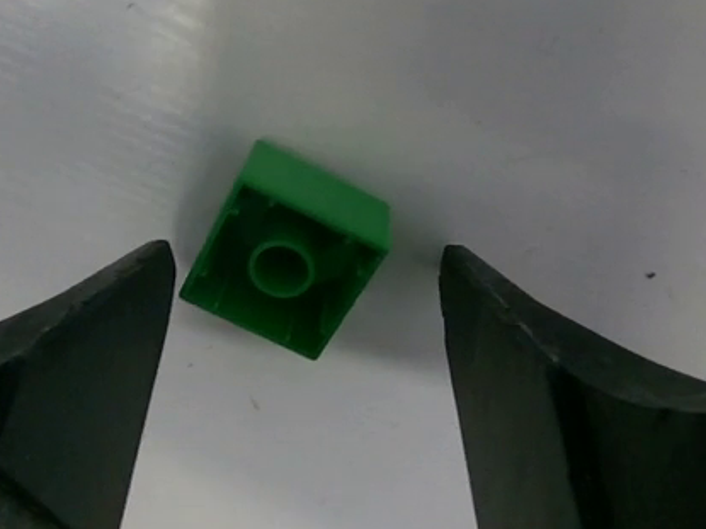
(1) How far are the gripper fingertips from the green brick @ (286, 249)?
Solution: 1.3 cm
